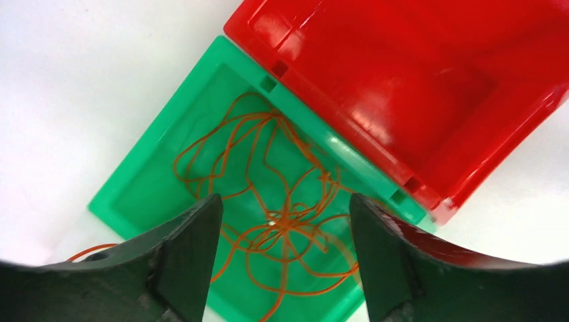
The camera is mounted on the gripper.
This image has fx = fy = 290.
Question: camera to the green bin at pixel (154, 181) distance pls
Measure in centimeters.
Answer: 17.6 centimetres

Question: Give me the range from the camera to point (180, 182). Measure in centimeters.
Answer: 21.4 centimetres

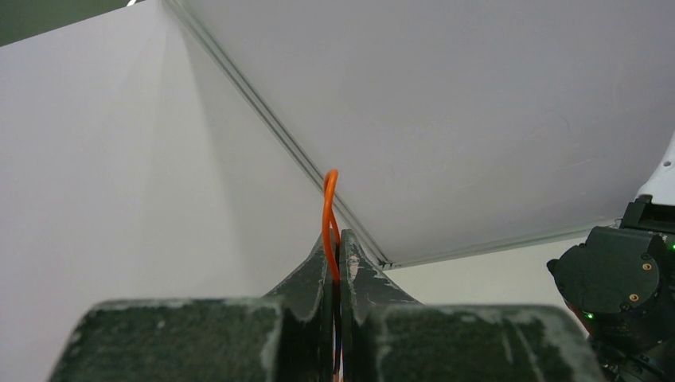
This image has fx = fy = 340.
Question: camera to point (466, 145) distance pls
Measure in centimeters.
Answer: 79.9 centimetres

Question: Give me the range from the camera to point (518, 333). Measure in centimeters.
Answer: 3.1 centimetres

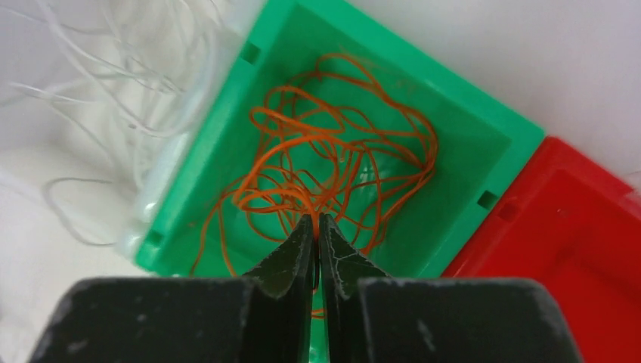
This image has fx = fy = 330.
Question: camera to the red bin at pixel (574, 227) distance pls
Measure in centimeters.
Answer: 20.9 centimetres

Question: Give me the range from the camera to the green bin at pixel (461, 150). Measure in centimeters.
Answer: 16.1 centimetres

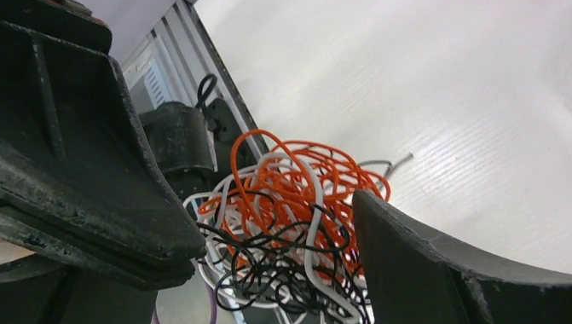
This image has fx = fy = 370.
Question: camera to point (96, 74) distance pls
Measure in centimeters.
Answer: 11.6 centimetres

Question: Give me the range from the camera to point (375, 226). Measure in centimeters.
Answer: 12.1 centimetres

